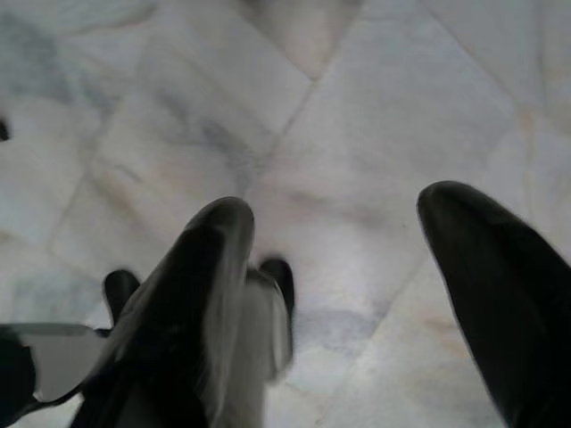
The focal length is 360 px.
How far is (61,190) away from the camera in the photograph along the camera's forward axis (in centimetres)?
62.1

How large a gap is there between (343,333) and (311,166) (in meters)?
0.289

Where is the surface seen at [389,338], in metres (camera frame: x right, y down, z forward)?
(0.172, 0.224, 0.613)

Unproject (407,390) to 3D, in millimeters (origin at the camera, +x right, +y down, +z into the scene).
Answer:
(204, 314, 615)

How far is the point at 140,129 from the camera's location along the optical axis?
0.613 m

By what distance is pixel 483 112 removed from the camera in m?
0.593

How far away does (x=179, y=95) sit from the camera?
60.8 cm

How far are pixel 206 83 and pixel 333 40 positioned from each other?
8.67 inches

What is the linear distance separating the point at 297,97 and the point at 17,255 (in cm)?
55.5

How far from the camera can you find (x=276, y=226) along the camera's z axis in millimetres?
609

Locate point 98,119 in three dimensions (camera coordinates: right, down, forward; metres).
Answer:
(-0.322, -0.148, 0.615)

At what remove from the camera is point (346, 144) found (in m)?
0.601

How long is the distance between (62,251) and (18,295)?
11.2cm

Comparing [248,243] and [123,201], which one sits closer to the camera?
[248,243]

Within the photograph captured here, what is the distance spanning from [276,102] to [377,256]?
0.308m

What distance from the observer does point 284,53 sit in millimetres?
598

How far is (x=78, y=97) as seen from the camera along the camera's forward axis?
0.614m

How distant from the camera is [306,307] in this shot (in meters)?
0.616

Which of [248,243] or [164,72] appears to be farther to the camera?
[164,72]

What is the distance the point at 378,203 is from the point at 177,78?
397 millimetres
